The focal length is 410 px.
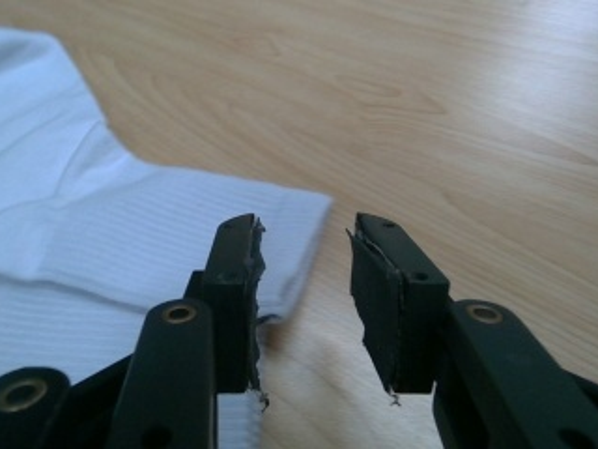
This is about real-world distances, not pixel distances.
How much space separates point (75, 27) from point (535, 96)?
0.277m

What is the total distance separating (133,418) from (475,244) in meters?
0.158

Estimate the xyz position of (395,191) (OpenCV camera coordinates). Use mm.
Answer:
(43, -15, 189)

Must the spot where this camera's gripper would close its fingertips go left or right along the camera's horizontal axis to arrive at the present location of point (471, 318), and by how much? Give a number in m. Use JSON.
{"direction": "right", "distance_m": 0.028}

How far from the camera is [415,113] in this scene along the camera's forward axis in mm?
214

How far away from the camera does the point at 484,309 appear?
0.243ft

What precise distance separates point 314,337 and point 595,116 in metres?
0.180

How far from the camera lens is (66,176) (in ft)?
0.629

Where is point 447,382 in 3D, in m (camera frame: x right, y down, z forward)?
(0.026, 0.028, 0.074)

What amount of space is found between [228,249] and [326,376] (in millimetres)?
83

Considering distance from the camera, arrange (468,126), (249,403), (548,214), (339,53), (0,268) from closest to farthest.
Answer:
1. (249,403)
2. (0,268)
3. (548,214)
4. (468,126)
5. (339,53)

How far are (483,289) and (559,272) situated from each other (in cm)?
3.2

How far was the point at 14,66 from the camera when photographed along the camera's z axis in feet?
0.760

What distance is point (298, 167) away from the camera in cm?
19.6

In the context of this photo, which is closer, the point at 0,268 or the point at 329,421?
the point at 329,421

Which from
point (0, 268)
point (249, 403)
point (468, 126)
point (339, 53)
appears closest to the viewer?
point (249, 403)

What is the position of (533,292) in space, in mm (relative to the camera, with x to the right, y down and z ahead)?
(91, 27, 165)

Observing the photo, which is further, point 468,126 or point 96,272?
point 468,126

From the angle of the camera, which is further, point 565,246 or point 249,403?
point 565,246

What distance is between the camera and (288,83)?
0.741ft

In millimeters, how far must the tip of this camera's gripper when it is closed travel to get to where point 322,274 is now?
57

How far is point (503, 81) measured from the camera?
0.737 feet

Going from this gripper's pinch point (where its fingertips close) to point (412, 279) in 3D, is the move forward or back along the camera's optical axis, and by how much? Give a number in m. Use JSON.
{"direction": "back", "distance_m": 0.038}

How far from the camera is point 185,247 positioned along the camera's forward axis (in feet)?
0.561

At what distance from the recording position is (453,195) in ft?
0.617

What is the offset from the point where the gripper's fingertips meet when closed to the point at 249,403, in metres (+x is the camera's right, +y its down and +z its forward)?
(-0.018, 0.055, 0.027)
